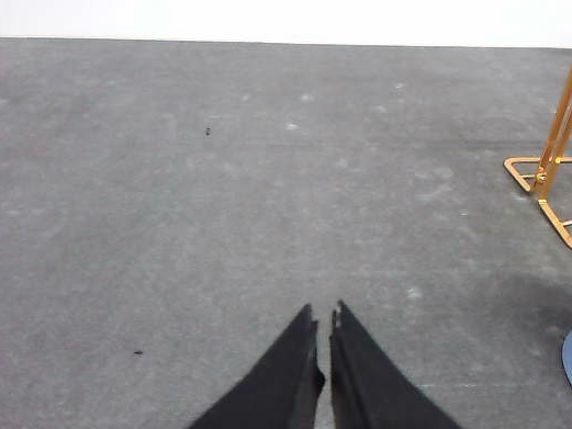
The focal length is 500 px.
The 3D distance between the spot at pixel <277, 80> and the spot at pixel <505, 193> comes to 30 centimeters.
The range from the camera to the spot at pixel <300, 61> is 63 centimeters.
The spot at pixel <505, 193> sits 38 centimeters from the camera.
